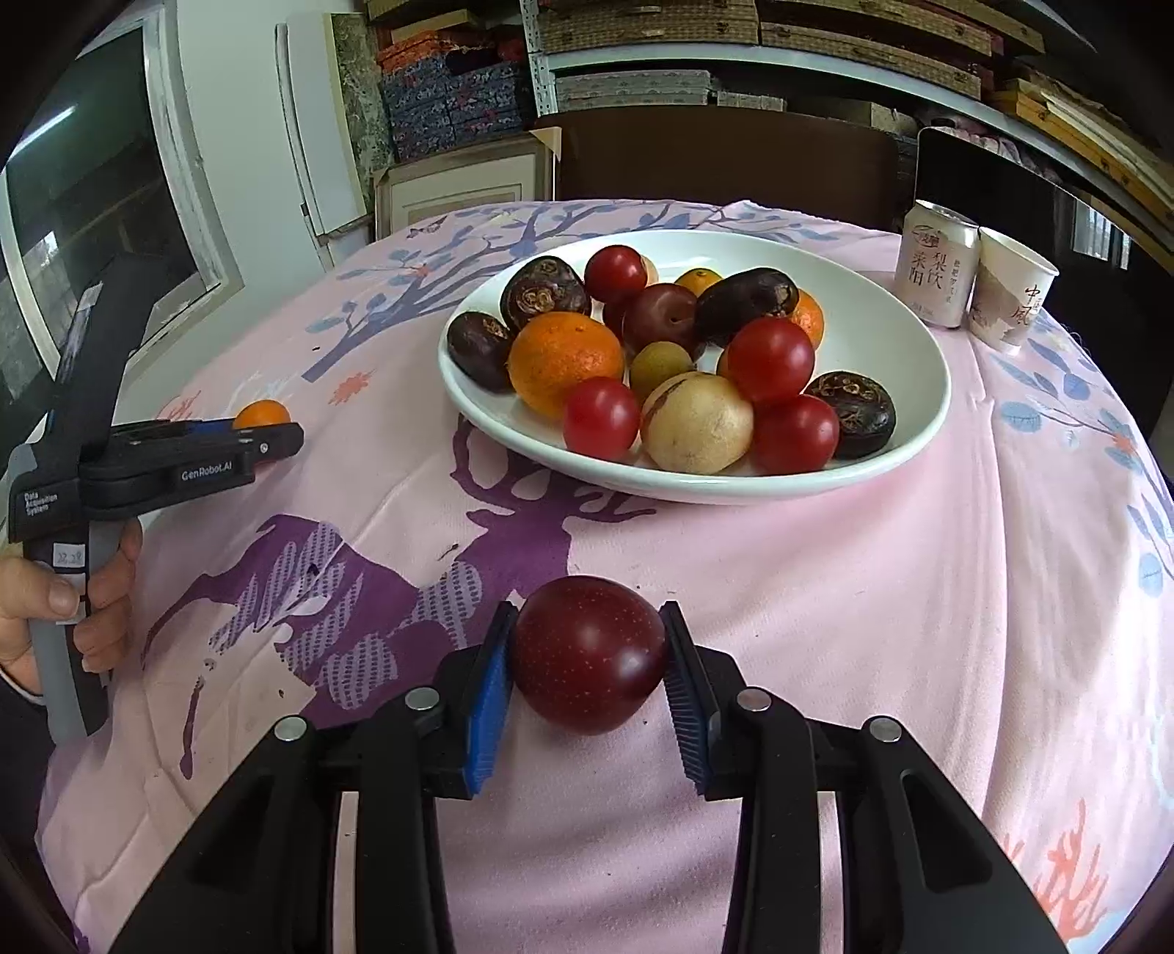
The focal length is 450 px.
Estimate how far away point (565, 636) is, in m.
0.097
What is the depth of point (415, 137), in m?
1.044
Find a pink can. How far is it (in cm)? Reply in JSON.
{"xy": [936, 262], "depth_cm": 21.5}
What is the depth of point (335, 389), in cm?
25.5
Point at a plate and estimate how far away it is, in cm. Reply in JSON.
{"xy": [910, 345], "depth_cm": 18.4}
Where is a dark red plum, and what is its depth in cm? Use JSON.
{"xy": [588, 653], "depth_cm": 9.5}
